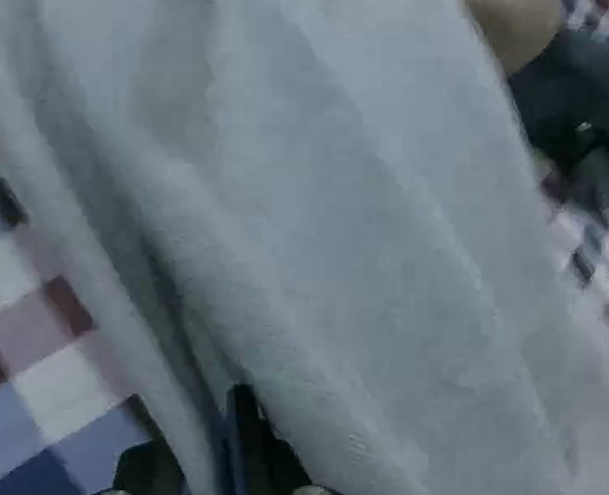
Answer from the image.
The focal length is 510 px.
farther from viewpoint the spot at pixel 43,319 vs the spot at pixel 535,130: spot at pixel 535,130
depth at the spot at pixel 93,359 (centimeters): 13.7
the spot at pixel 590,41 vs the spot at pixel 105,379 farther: spot at pixel 590,41
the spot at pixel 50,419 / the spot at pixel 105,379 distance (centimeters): 2.0
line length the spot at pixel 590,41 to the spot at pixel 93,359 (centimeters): 38.3
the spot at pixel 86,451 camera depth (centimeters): 12.1
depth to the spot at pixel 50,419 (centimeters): 12.2
